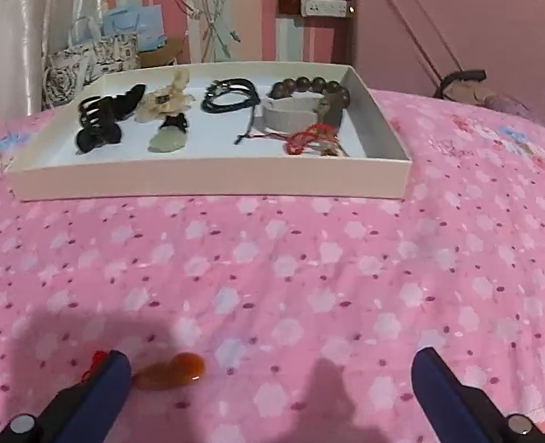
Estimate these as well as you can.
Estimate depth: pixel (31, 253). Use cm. 20.7 cm
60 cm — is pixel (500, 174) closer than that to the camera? Yes
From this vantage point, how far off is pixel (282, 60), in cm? 109.9 cm
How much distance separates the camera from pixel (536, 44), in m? 0.904 m
